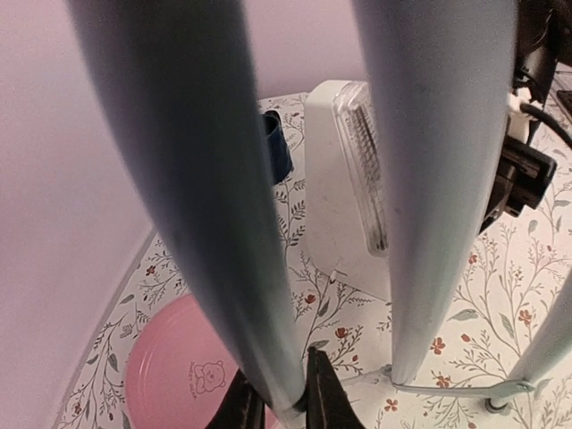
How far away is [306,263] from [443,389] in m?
0.205

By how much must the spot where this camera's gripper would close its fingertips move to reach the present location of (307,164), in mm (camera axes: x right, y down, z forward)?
(18, -88, 142)

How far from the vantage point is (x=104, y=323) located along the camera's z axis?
0.379 metres

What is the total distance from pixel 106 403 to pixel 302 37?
0.765 meters

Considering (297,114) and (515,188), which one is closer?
(515,188)

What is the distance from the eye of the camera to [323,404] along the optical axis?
0.062 m

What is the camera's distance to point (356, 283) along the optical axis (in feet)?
0.979

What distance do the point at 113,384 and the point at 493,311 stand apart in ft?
1.452

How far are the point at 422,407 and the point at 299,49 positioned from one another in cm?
70.4

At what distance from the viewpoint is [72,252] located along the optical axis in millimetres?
369

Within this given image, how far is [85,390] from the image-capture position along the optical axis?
1.003 feet

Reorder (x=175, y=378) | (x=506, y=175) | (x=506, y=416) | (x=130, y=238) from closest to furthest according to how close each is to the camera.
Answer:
(x=506, y=175)
(x=506, y=416)
(x=175, y=378)
(x=130, y=238)

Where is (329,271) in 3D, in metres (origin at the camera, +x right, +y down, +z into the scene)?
(0.049, 0.065, 0.318)

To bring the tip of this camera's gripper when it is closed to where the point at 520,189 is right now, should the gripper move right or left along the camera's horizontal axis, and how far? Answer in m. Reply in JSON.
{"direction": "right", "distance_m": 0.152}

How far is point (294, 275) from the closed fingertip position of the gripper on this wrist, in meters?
0.252

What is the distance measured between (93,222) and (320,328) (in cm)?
36.2

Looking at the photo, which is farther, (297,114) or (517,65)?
(297,114)

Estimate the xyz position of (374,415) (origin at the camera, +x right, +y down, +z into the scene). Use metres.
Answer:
(0.078, 0.176, 0.214)

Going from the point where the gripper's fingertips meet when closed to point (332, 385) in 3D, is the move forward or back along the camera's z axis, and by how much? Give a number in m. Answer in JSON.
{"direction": "back", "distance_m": 0.025}

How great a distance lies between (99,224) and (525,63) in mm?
540

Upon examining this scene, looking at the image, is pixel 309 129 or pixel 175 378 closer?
pixel 309 129

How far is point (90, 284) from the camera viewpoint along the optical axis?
39.1 cm

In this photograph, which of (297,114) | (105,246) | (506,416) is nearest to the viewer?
(506,416)

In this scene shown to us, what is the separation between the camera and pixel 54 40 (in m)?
0.315

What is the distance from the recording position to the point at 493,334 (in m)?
0.220

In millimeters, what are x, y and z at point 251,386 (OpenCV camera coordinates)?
(-8, 45, 69)

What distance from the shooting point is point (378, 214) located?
0.800ft
